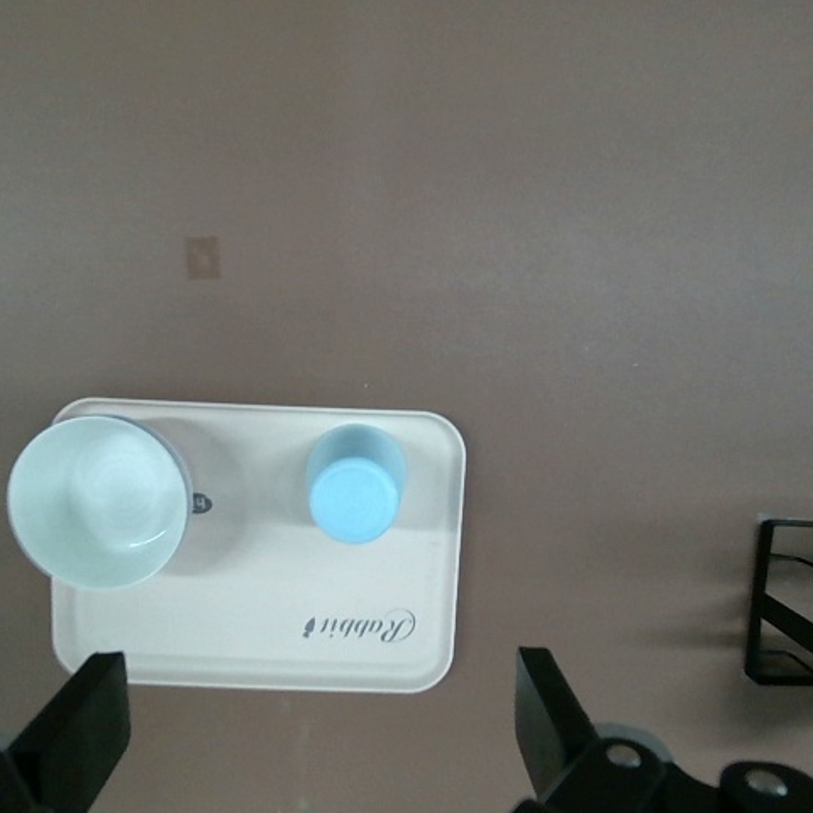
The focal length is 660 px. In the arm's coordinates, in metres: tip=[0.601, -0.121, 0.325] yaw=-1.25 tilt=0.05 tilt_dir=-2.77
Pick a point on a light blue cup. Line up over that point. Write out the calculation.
Light blue cup: pixel (354, 464)
Where the gripper would land: (348, 458)
Offset right in the image ≈ 0.003 m
Offset up in the image ≈ -0.003 m
Image right, in the arm's axes = (cos(yaw), sin(yaw)) = (cos(-1.25), sin(-1.25)) = (0.315, -0.949)
Image up, in the arm's axes = (-sin(yaw), cos(yaw)) = (0.949, 0.315)
Move = offset right * image right + offset up * image up = 0.003 * (0.315, -0.949) + (-0.003) * (0.949, 0.315) = (-0.002, -0.004) m
New position = tip + move = (0.601, -0.121) + (-0.002, -0.004) = (0.599, -0.125) m
Distance to move = sqrt((-0.002)^2 + (-0.004)^2) = 0.004 m
Already lined up (within 0.02 m)? 0.004 < 0.02, so yes
